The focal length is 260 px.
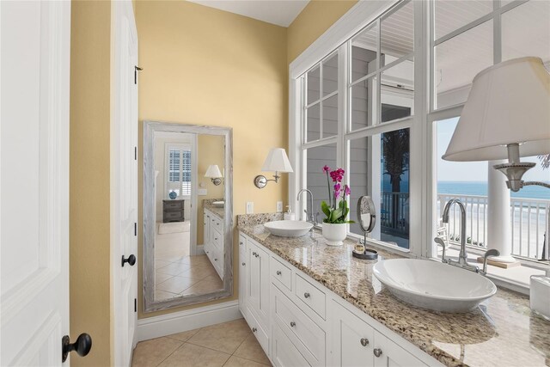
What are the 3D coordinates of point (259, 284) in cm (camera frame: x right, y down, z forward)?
(-13, 80, 206)

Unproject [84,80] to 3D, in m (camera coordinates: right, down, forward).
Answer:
(-0.67, -0.36, 0.92)

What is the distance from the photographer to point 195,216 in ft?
8.15

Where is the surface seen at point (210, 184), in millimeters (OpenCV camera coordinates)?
(-615, 8, 2506)

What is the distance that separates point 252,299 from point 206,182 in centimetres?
113

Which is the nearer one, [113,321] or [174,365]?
[113,321]

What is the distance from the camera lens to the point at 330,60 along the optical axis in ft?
8.10

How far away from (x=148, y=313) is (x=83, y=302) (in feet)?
5.21

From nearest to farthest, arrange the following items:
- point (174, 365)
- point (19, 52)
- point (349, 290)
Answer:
1. point (19, 52)
2. point (349, 290)
3. point (174, 365)

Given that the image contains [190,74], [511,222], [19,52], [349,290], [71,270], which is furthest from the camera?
[190,74]

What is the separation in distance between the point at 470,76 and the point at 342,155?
101 cm

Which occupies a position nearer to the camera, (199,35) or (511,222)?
(511,222)

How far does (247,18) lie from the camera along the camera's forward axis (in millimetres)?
2676

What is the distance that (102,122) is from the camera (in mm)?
962

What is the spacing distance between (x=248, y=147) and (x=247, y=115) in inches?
12.7

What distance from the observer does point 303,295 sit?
1425 millimetres

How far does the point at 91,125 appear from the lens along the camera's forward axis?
94 cm

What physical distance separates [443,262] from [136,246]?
2.04 meters

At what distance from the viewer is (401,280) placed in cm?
115

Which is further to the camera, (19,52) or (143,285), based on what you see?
(143,285)

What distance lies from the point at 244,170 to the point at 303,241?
3.45 feet

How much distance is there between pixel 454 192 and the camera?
1.48 meters

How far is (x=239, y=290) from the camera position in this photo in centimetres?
257
